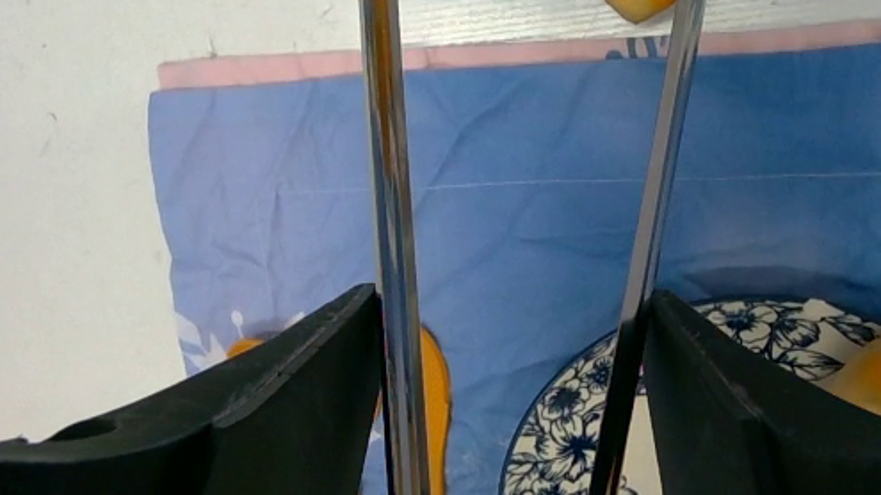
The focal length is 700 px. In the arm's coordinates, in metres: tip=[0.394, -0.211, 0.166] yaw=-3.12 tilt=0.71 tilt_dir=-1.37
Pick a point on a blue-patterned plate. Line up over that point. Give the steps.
Blue-patterned plate: pixel (810, 335)
Spot straight below the gripper: (580, 201)
Gap right in the image ≈ 0.092 m
Gap up in the image ≈ -0.048 m
Image right, in the arm's axes = (cos(yaw), sin(yaw)) = (cos(-3.12), sin(-3.12)) = (-1.000, -0.022)
Image up, in the arm's axes = (-sin(yaw), cos(yaw)) = (0.022, -1.000)
Move = gap right * image right + gap up * image up = 0.092 * (-1.000, -0.022) + (-0.048) * (0.022, -1.000) = (-0.093, 0.046) m
New position = tip + move = (0.394, -0.211) + (-0.093, 0.046) = (0.301, -0.165) m
Length of the move = sqrt((-0.093)^2 + 0.046^2) = 0.104 m
Lined up before the move (within 0.02 m)? 0.104 >= 0.02, so no
